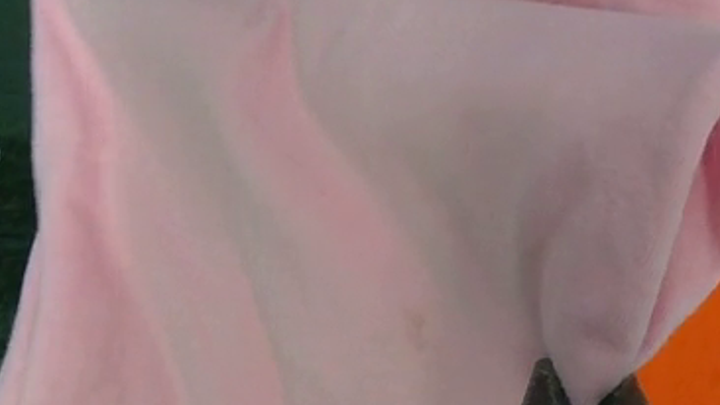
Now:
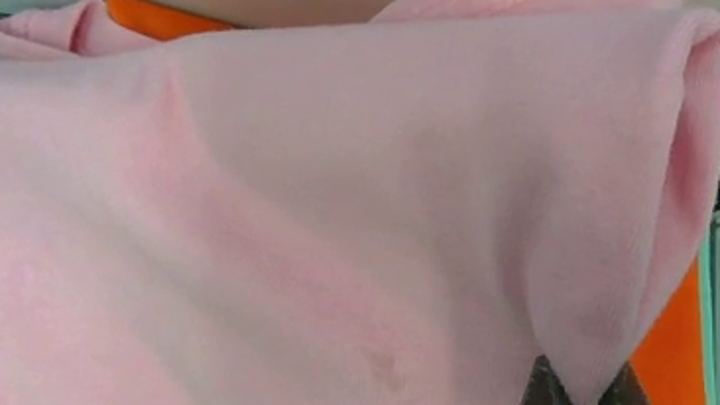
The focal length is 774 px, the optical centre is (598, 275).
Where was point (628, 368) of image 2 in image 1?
on the gripper
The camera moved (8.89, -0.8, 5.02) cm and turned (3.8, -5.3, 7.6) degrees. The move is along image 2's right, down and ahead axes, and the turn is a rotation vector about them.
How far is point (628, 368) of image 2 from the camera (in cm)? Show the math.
Same point in image 1: it moves with the camera, so can't triangulate
Depth ≈ 13.4 cm
